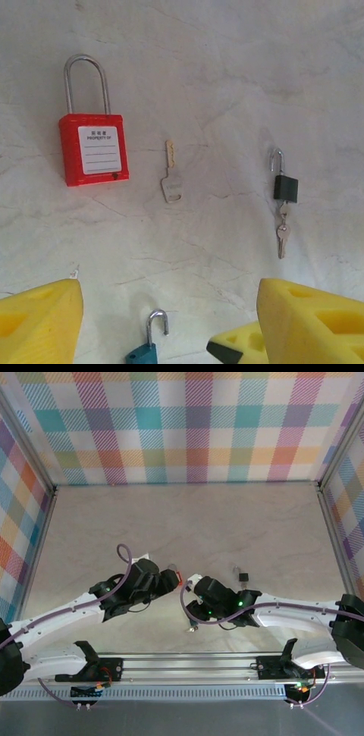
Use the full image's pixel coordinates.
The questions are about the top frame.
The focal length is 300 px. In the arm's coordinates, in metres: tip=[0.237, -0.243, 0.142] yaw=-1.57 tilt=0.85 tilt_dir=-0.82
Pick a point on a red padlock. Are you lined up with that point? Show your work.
Red padlock: at (93, 148)
Where the gripper would land if lowered straight down: (42, 252)
Error right in the image ≈ 0.023 m
Error up in the image ≈ 0.066 m
Image right, in the arm's axes = (cos(yaw), sin(yaw)) = (cos(-1.57), sin(-1.57)) = (0.001, -1.000)
Image up, in the arm's axes = (-sin(yaw), cos(yaw)) = (1.000, 0.001)
Move = error right × image right + error up × image up = 0.023 × (0.001, -1.000) + 0.066 × (1.000, 0.001) = (0.066, -0.023) m
Goal = tip + move = (0.237, -0.243) + (0.066, -0.023) = (0.303, -0.266) m
Length of the move = √(0.066² + (-0.023)²) = 0.070 m
Lined up (within 0.02 m)? 0.070 ≥ 0.02, so no
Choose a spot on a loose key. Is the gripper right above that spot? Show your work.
Loose key: at (172, 182)
Where the gripper would land if lowered straight down: (42, 252)
Error right in the image ≈ 0.103 m
Error up in the image ≈ 0.049 m
Image right, in the arm's axes = (cos(yaw), sin(yaw)) = (cos(-1.57), sin(-1.57)) = (0.001, -1.000)
Image up, in the arm's axes = (-sin(yaw), cos(yaw)) = (1.000, 0.001)
Move = error right × image right + error up × image up = 0.103 × (0.001, -1.000) + 0.049 × (1.000, 0.001) = (0.049, -0.103) m
Goal = tip + move = (0.237, -0.243) + (0.049, -0.103) = (0.286, -0.346) m
Length of the move = √(0.049² + (-0.103)²) = 0.114 m
Lined up (within 0.02 m)? 0.114 ≥ 0.02, so no
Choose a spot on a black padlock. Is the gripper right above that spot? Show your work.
Black padlock: at (285, 187)
Where the gripper would land if lowered straight down: (42, 252)
Error right in the image ≈ 0.259 m
Error up in the image ≈ 0.051 m
Image right, in the arm's axes = (cos(yaw), sin(yaw)) = (cos(-1.57), sin(-1.57)) = (0.001, -1.000)
Image up, in the arm's axes = (-sin(yaw), cos(yaw)) = (1.000, 0.001)
Move = error right × image right + error up × image up = 0.259 × (0.001, -1.000) + 0.051 × (1.000, 0.001) = (0.051, -0.259) m
Goal = tip + move = (0.237, -0.243) + (0.051, -0.259) = (0.288, -0.502) m
Length of the move = √(0.051² + (-0.259)²) = 0.264 m
Lined up (within 0.02 m)? 0.264 ≥ 0.02, so no
